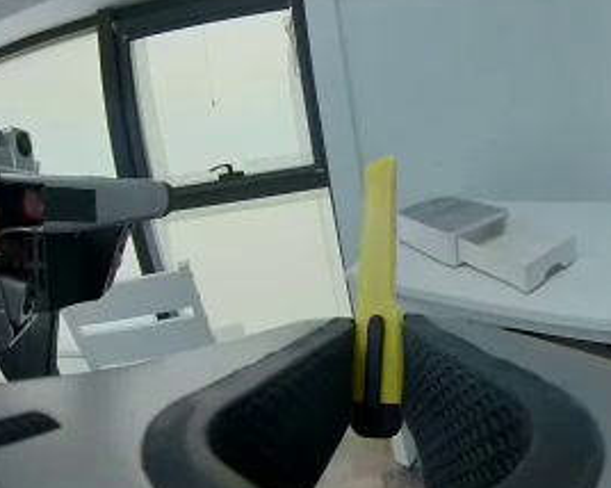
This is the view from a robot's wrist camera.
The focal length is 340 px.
The knife at (375,267) and the spot at (514,176): which of them is farther from the lens? Use a full sentence.
Answer:
Comparing the spot at (514,176) and the knife at (375,267), the more distant object is the spot at (514,176).
Depth to the spot at (302,35), please. Use a full sentence.
Answer:
Measured from the camera, the spot at (302,35) is 125.5cm away.
quick check: the spot at (384,172) or the spot at (153,99) closer to cam? Use a full sentence.
Answer:
Measured from the camera, the closer of the spot at (384,172) and the spot at (153,99) is the spot at (384,172).
The knife at (375,267) to the spot at (384,172), how far? Use a full sentence.
Answer:
The distance separating the knife at (375,267) and the spot at (384,172) is roughly 3.7cm.
